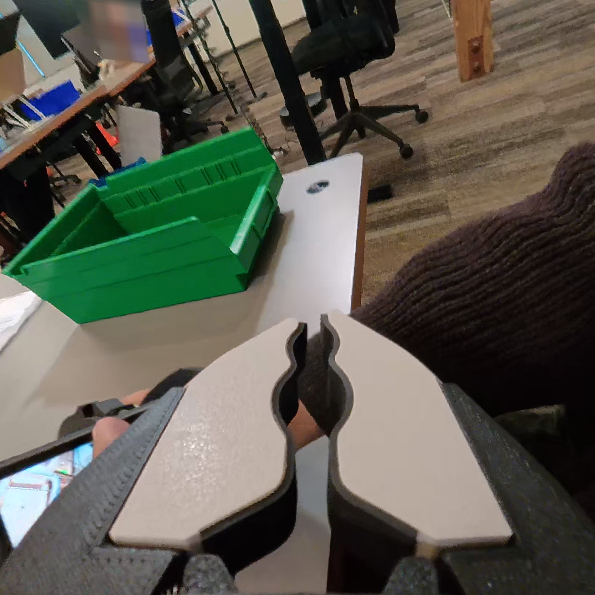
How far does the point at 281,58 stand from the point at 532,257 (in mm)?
1708

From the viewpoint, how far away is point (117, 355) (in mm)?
472

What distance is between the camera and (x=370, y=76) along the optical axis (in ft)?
11.274

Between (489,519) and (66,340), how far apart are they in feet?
1.935

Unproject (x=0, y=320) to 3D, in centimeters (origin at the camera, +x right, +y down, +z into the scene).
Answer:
(-47.6, 4.6, 68.3)

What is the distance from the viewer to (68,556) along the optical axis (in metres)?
0.058

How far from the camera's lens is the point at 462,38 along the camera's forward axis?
8.106ft

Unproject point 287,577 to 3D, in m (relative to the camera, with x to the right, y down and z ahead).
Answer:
(-0.005, 0.166, 0.218)

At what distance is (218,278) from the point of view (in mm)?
457

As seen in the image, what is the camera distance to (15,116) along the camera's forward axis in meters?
2.460

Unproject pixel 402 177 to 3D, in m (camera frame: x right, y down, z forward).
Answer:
(0.522, -0.558, 2.040)

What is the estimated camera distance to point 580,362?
190mm

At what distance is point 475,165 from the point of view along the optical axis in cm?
186.1

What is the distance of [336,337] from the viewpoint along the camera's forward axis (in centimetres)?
11.3
